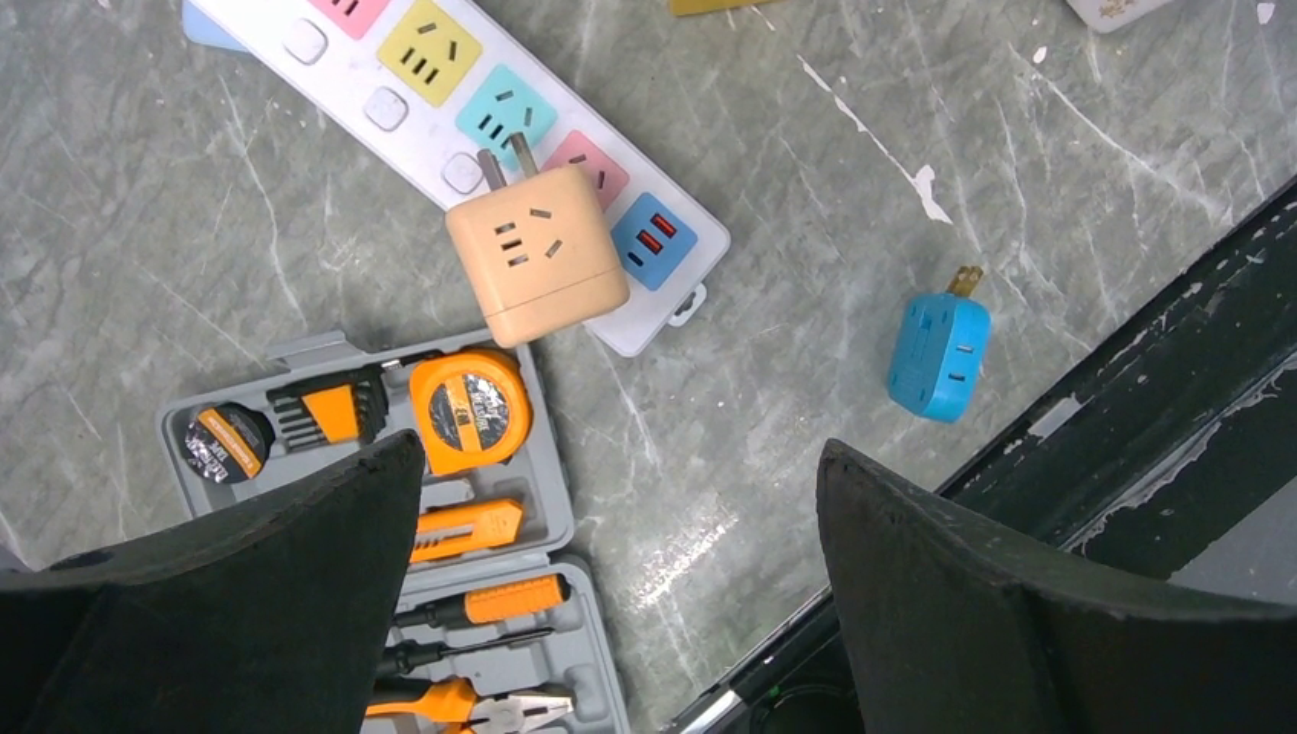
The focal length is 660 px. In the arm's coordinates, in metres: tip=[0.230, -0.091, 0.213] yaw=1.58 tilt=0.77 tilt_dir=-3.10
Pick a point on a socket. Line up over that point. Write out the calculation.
Socket: at (655, 237)
Going straight down, the gripper lands at: (647, 357)
Offset right in the picture ≈ 0.005 m
Offset up in the picture ≈ 0.060 m
Picture right, in the arm's axes = (cos(yaw), sin(yaw)) = (cos(1.58), sin(1.58)) = (-0.009, 1.000)
Picture up, in the arm's axes = (-sin(yaw), cos(yaw)) = (-1.000, -0.009)
Move = offset right × picture right + offset up × picture up = 0.005 × (-0.009, 1.000) + 0.060 × (-1.000, -0.009) = (-0.060, 0.004) m
New position = tip + move = (0.230, -0.091) + (-0.060, 0.004) = (0.170, -0.087) m
Distance to move = √((-0.060)² + 0.004²) = 0.060 m
Lined up to begin with (within 0.02 m)? 0.060 ≥ 0.02, so no
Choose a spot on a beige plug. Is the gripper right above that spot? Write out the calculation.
Beige plug: at (528, 230)
Going straight down, the gripper lands at: (647, 357)
Offset right in the picture ≈ -0.041 m
Offset up in the picture ≈ 0.057 m
Picture right, in the arm's axes = (cos(yaw), sin(yaw)) = (cos(1.58), sin(1.58)) = (-0.009, 1.000)
Picture up, in the arm's axes = (-sin(yaw), cos(yaw)) = (-1.000, -0.009)
Move = offset right × picture right + offset up × picture up = -0.041 × (-0.009, 1.000) + 0.057 × (-1.000, -0.009) = (-0.057, -0.042) m
New position = tip + move = (0.230, -0.091) + (-0.057, -0.042) = (0.173, -0.133) m
Distance to move = √((-0.057)² + (-0.042)²) = 0.071 m
Lined up (within 0.02 m)? 0.071 ≥ 0.02, so no
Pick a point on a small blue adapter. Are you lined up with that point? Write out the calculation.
Small blue adapter: at (942, 337)
Going straight down, the gripper lands at: (647, 357)
Offset right in the picture ≈ 0.132 m
Offset up in the picture ≈ 0.017 m
Picture right, in the arm's axes = (cos(yaw), sin(yaw)) = (cos(1.58), sin(1.58)) = (-0.009, 1.000)
Picture up, in the arm's axes = (-sin(yaw), cos(yaw)) = (-1.000, -0.009)
Move = offset right × picture right + offset up × picture up = 0.132 × (-0.009, 1.000) + 0.017 × (-1.000, -0.009) = (-0.018, 0.132) m
New position = tip + move = (0.230, -0.091) + (-0.018, 0.132) = (0.212, 0.041) m
Distance to move = √((-0.018)² + 0.132²) = 0.133 m
Lined up (within 0.02 m)? 0.133 ≥ 0.02, so no
